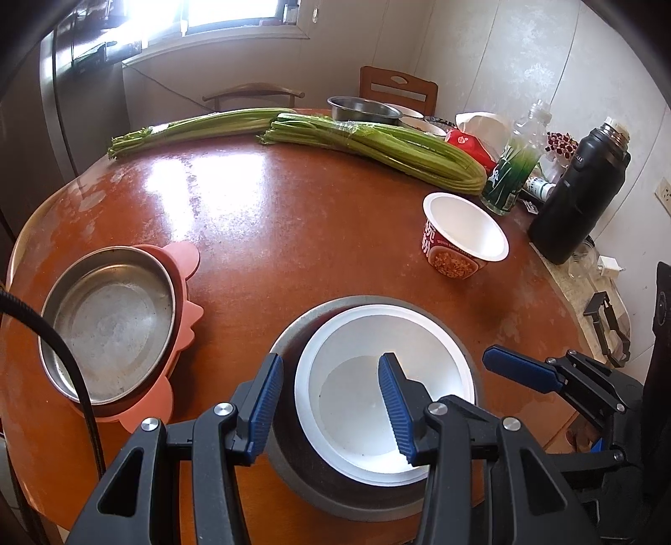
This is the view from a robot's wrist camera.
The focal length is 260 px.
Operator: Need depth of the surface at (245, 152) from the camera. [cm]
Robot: I'd estimate 37.1 cm.
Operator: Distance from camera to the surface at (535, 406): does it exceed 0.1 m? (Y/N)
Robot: Y.
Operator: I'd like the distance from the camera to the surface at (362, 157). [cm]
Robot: Close to 40.9 cm.
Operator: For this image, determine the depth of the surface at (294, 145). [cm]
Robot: The surface at (294, 145) sits about 40.2 cm away.
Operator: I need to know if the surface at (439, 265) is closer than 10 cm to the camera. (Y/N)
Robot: N.
